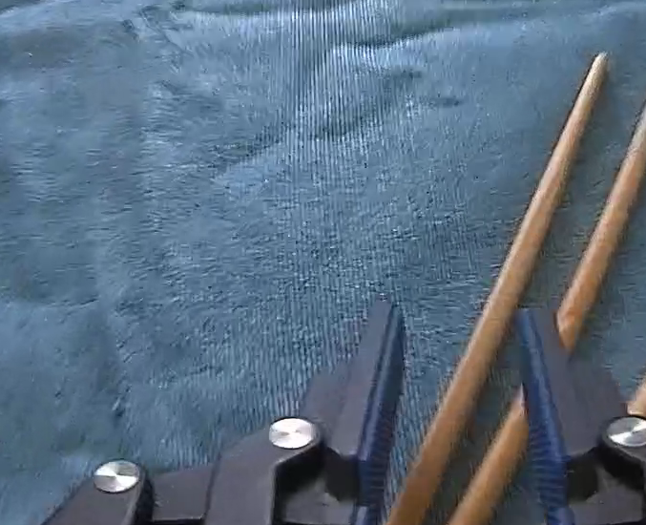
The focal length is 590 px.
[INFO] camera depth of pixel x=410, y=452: 0.131 m
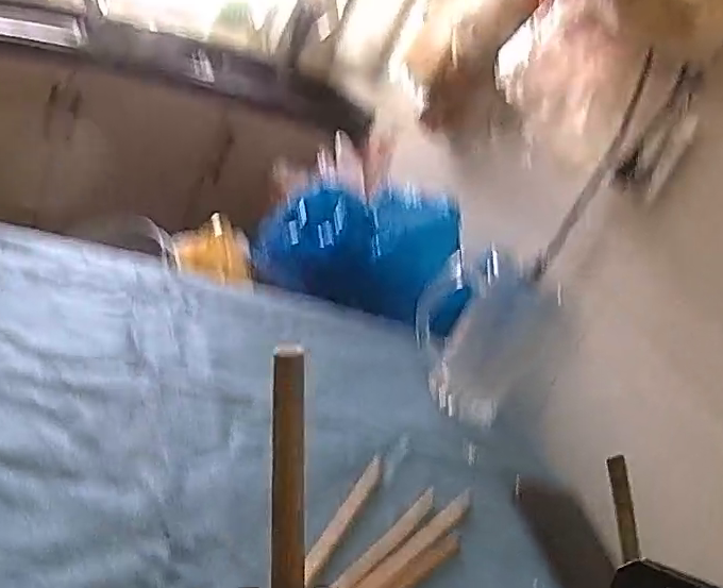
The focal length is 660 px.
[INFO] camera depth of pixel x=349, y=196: 0.964 m
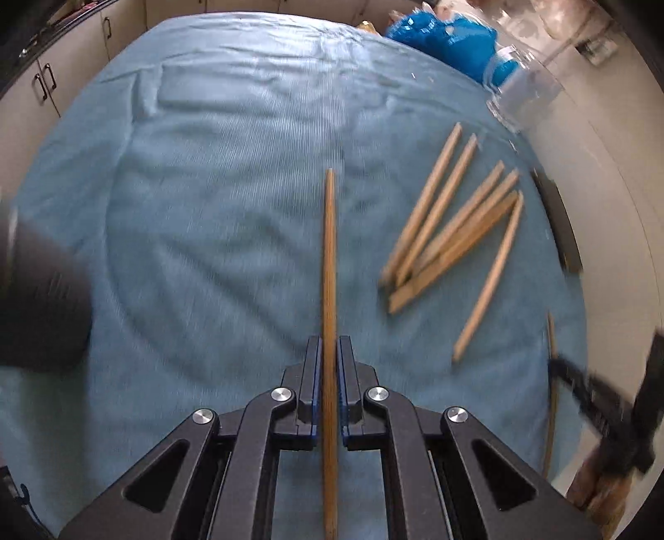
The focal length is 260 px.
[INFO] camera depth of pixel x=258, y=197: 0.140 m
